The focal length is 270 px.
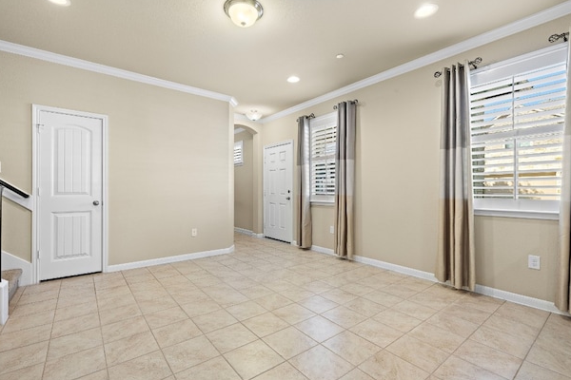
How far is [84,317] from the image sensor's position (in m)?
2.34

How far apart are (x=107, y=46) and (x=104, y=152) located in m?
1.30

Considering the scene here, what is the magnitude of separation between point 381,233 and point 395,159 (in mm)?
1060

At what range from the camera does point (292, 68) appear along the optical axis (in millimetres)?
3690

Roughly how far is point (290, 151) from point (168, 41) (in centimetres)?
300

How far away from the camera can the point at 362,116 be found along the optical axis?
420cm

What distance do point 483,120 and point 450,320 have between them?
2.08 metres

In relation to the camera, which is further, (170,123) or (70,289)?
(170,123)

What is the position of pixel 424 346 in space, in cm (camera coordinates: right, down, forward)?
(100, 112, 199)

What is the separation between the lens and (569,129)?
2.42 m

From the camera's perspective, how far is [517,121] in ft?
9.12

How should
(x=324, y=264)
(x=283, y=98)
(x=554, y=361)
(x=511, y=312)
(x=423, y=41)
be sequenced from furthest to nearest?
(x=283, y=98) → (x=324, y=264) → (x=423, y=41) → (x=511, y=312) → (x=554, y=361)

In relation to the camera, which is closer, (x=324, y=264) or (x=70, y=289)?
(x=70, y=289)

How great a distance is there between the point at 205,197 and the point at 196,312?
2.31 metres

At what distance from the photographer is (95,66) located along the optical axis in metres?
3.47

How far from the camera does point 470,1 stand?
2409 millimetres

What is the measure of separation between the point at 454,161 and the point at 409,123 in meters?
0.82

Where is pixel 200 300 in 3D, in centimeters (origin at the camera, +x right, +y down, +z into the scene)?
(-86, 112, 274)

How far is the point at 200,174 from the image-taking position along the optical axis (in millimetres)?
4449

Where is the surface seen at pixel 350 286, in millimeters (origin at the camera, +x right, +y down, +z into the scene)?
(750, 1117, 3182)

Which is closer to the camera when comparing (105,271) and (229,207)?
(105,271)

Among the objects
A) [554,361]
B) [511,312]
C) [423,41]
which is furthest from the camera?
[423,41]

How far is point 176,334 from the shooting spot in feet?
6.85
